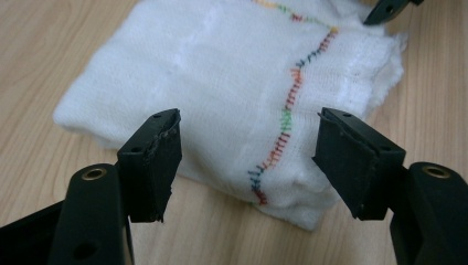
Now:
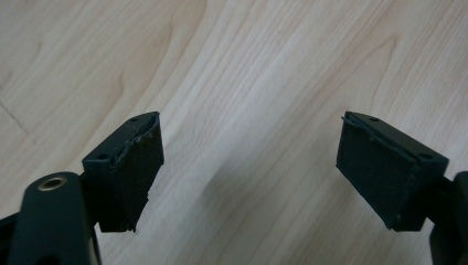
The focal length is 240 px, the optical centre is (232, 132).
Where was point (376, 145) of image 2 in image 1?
on the gripper
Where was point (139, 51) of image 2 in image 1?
out of view
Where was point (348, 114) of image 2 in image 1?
on the gripper
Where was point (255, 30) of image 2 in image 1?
out of view
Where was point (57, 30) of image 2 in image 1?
out of view
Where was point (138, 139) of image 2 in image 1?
on the gripper
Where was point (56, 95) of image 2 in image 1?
out of view
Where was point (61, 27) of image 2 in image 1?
out of view
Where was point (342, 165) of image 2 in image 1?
on the gripper
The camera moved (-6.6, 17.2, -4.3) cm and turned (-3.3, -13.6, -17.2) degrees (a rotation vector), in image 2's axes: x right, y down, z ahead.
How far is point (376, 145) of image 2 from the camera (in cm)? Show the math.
Match in image 1: it moves with the camera, so can't triangulate
Depth by eye ≈ 7.7 cm
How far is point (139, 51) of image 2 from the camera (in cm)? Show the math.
Match in image 1: out of view, so can't triangulate
Depth by eye ≈ 16.5 cm
